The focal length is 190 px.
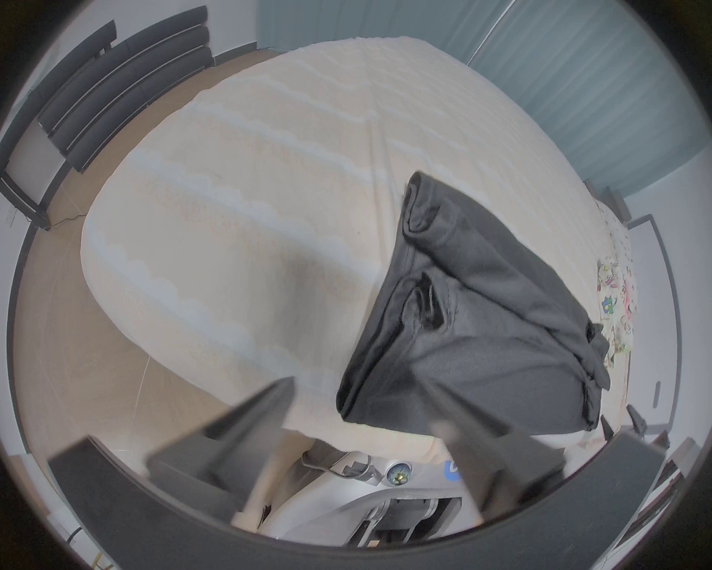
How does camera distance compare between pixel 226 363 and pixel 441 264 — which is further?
pixel 441 264

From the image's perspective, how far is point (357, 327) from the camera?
0.389 feet

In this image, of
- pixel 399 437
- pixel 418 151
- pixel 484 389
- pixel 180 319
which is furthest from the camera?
pixel 418 151

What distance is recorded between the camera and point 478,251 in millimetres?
133

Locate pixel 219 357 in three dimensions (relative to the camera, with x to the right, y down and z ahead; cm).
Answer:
(-8.1, 4.3, 9.6)

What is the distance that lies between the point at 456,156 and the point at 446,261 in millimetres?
166

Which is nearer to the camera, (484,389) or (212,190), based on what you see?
(212,190)

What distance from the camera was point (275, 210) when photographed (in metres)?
0.121

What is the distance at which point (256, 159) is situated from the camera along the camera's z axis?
0.126 metres

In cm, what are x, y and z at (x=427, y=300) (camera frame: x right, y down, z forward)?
(4.8, 1.1, 12.4)

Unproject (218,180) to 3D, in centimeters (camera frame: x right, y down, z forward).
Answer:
(-10.1, -7.7, 11.3)

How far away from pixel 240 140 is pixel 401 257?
0.167 m

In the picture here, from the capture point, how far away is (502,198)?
0.202 metres

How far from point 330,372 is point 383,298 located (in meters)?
0.057

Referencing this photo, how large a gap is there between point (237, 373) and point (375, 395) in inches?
3.34

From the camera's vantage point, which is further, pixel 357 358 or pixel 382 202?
pixel 382 202

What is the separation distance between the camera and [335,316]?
0.116 m

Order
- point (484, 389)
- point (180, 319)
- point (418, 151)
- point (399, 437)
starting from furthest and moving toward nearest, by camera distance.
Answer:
1. point (418, 151)
2. point (484, 389)
3. point (399, 437)
4. point (180, 319)

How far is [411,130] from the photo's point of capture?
0.188m

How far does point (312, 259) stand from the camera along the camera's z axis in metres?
0.121

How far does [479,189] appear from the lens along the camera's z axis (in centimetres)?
18.9

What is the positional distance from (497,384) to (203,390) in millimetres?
247

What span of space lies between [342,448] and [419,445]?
0.193 ft
